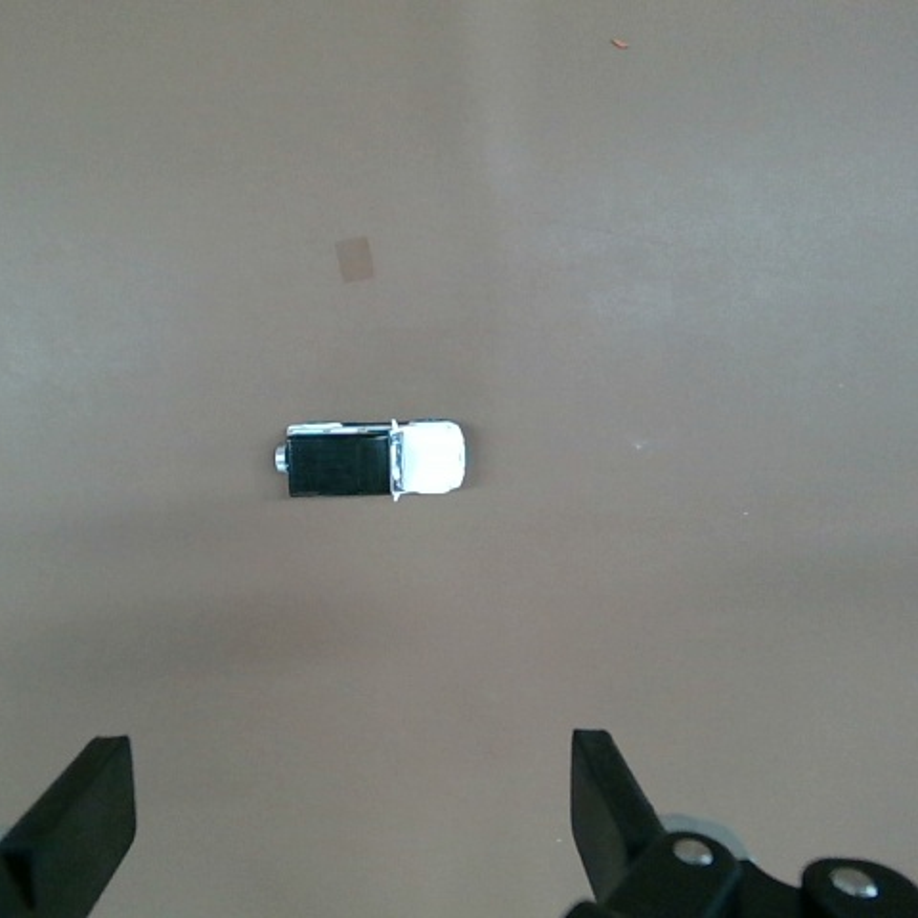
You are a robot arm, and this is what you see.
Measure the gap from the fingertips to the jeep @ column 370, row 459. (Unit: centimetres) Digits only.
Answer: 35.7
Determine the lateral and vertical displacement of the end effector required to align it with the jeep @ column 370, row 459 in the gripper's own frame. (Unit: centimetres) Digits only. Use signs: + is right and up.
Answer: (-1.4, 3.6)
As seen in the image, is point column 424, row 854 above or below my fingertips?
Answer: below
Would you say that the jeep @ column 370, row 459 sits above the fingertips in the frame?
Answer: yes
